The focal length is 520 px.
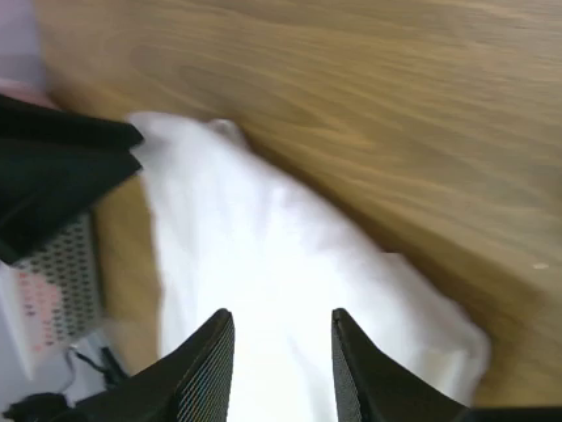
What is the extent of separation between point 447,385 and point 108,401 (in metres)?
0.12

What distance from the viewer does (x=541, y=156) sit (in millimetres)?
156

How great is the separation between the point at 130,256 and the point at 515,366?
1.393ft

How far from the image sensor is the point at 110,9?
0.43 m

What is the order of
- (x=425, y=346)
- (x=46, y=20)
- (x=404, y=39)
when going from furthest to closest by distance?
(x=46, y=20)
(x=404, y=39)
(x=425, y=346)

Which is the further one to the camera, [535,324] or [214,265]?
[214,265]

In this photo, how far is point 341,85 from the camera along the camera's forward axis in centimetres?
22.5

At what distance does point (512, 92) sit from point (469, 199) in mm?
39

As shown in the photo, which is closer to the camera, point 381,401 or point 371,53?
point 381,401

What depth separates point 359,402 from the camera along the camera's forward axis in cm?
8.0

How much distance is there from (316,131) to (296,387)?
0.390 ft

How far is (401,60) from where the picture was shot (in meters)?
0.20

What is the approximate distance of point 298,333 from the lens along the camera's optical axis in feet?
0.73

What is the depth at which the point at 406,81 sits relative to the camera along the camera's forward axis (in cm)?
19.5

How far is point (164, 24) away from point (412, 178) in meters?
0.23

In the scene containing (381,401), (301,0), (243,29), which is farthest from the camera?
(243,29)

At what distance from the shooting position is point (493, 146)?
169 mm

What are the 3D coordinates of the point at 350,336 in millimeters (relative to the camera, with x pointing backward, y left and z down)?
(-116, -16, 29)

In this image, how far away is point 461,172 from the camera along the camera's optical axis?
18.1 cm

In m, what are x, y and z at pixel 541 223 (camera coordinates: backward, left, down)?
(-0.160, -0.083, 0.004)

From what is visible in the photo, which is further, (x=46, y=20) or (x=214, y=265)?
(x=46, y=20)

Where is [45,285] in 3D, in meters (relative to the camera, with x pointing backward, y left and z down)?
(-0.592, 0.270, 0.085)

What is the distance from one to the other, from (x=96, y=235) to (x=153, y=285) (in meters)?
0.17
